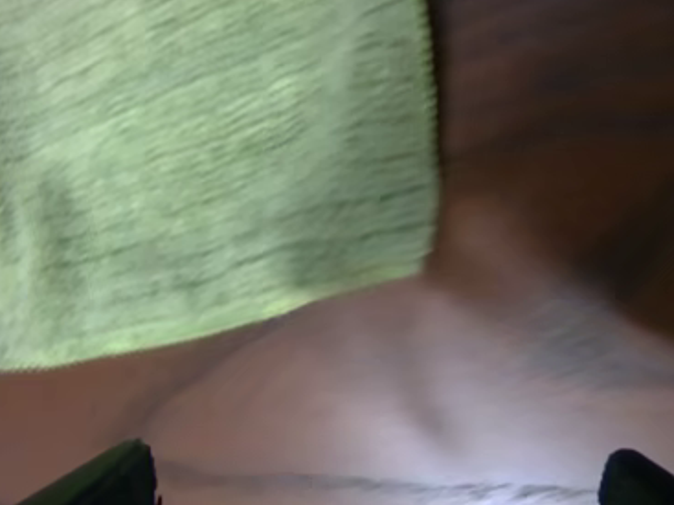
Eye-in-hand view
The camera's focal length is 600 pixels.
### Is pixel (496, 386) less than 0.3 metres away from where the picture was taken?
yes

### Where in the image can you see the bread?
No bread in view, so I can't say.

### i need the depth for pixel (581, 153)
Close to 0.119 metres.

